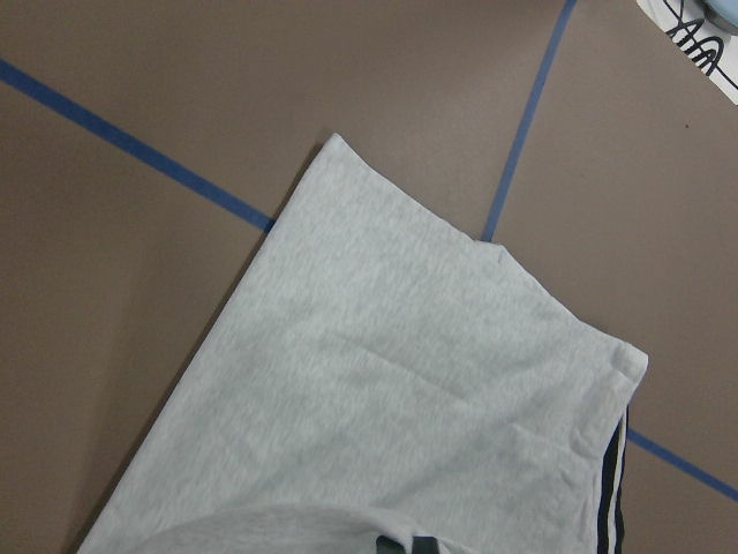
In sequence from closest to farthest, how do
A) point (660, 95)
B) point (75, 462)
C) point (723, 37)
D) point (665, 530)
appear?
point (75, 462) < point (665, 530) < point (660, 95) < point (723, 37)

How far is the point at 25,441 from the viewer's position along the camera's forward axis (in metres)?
0.272

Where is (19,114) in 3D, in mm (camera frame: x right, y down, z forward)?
(-189, -89, 288)

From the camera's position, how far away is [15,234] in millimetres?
281

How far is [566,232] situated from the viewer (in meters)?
0.462

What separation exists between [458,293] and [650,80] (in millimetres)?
336

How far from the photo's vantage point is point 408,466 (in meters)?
0.368

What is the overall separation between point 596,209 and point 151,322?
0.383 m

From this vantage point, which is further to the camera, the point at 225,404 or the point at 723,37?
the point at 723,37

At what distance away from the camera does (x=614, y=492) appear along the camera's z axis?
45.1 centimetres

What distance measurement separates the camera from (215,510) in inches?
12.12

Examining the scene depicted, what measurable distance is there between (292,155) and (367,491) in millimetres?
227

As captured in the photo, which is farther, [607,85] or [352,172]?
[607,85]

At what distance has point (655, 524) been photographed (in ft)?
1.543

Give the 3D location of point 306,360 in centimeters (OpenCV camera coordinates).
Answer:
(-4.1, 5.2, 34.4)

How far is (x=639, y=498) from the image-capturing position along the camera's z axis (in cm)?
46.4

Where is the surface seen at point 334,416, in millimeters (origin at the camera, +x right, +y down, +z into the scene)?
(-22, 88, 348)

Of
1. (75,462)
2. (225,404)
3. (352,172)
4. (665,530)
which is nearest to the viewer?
(75,462)

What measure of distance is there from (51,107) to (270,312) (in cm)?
16.7

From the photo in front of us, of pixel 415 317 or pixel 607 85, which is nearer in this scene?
pixel 415 317

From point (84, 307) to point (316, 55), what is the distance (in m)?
0.223

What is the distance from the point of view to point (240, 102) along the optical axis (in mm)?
344

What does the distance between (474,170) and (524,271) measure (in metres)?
0.091
